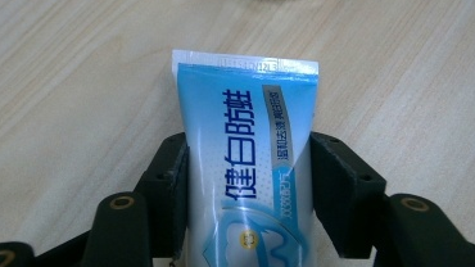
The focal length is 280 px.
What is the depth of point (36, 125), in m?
0.117
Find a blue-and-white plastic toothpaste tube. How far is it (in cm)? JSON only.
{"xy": [247, 95], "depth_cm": 10.2}
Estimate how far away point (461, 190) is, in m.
0.111
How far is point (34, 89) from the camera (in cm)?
12.1
